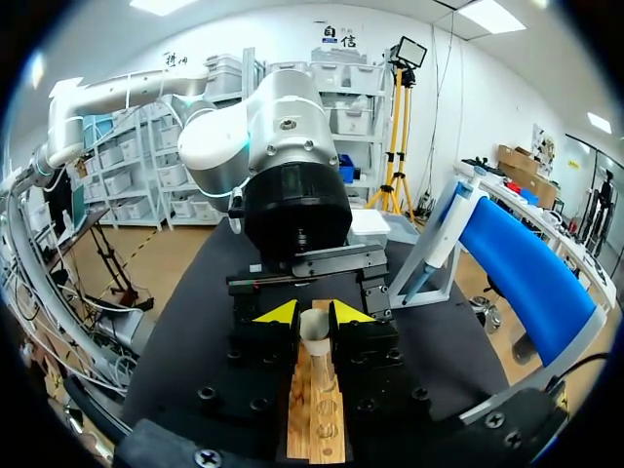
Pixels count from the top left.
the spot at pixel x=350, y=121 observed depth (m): 1.49
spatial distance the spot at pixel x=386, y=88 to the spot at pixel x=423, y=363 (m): 1.85
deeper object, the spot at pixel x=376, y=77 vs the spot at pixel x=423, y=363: spot at pixel x=376, y=77
